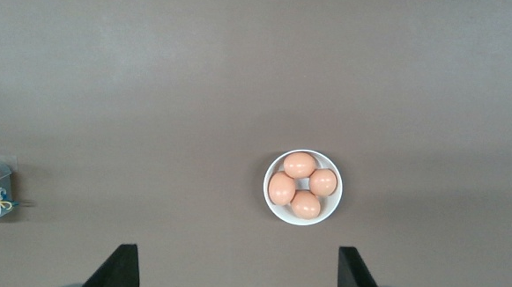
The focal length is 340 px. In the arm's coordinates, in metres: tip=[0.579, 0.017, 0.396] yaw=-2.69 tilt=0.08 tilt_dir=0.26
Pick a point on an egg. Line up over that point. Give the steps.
Egg: pixel (300, 164)
Spot straight below the gripper: (273, 141)
Error right in the picture ≈ 0.042 m
Error up in the picture ≈ -0.028 m
Picture right, in the arm's axes = (cos(yaw), sin(yaw)) = (cos(-2.69), sin(-2.69)) = (-0.900, -0.436)
Picture up, in the arm's axes = (-sin(yaw), cos(yaw)) = (0.436, -0.900)
Move = error right × picture right + error up × picture up = 0.042 × (-0.900, -0.436) + (-0.028) × (0.436, -0.900) = (-0.050, 0.007) m
Target = tip + move = (0.579, 0.017) + (-0.050, 0.007) = (0.529, 0.024) m
Distance to move = √((-0.050)² + 0.007²) = 0.050 m
Lined up before the move (within 0.02 m)? 0.050 ≥ 0.02, so no
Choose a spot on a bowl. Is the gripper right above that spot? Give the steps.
Bowl: pixel (329, 202)
Spot straight below the gripper: (273, 141)
Error right in the picture ≈ 0.088 m
Error up in the picture ≈ -0.092 m
Picture right, in the arm's axes = (cos(yaw), sin(yaw)) = (cos(-2.69), sin(-2.69)) = (-0.900, -0.436)
Picture up, in the arm's axes = (-sin(yaw), cos(yaw)) = (0.436, -0.900)
Move = error right × picture right + error up × picture up = 0.088 × (-0.900, -0.436) + (-0.092) × (0.436, -0.900) = (-0.119, 0.044) m
Target = tip + move = (0.579, 0.017) + (-0.119, 0.044) = (0.460, 0.061) m
Distance to move = √((-0.119)² + 0.044²) = 0.127 m
Lined up (within 0.02 m)? 0.127 ≥ 0.02, so no
